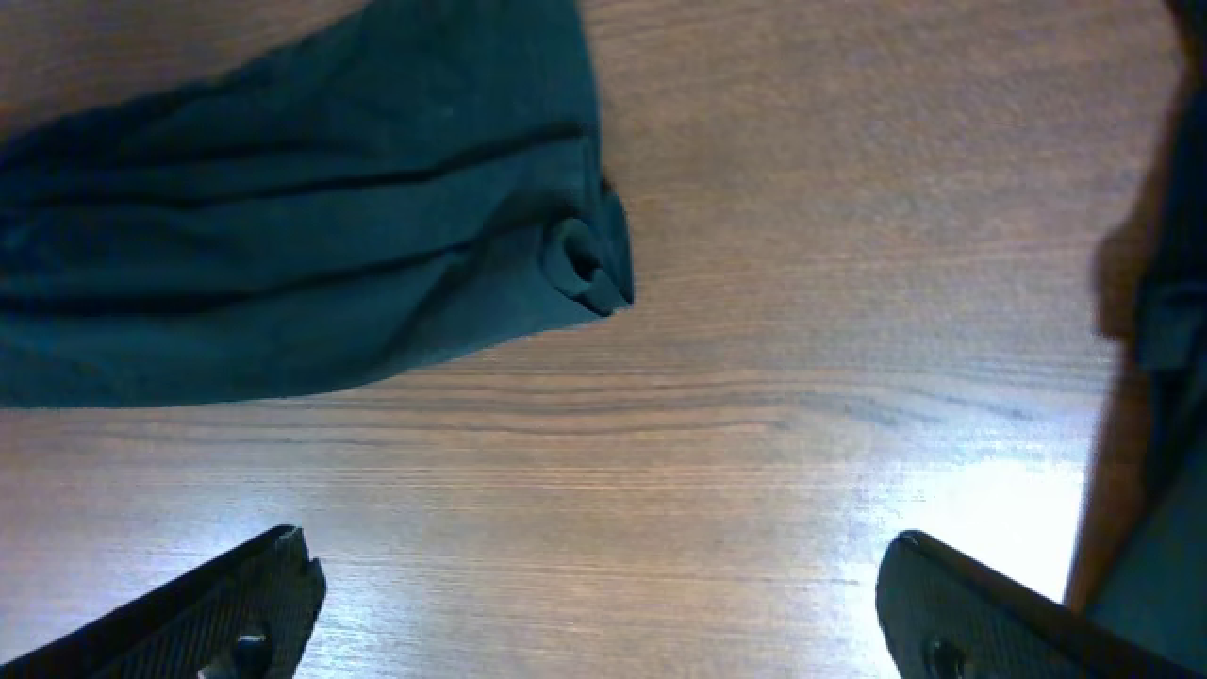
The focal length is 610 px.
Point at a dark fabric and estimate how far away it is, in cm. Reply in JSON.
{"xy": [291, 229], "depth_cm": 29.8}
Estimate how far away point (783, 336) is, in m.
0.260
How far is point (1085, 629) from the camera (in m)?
0.063
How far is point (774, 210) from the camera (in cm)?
25.3
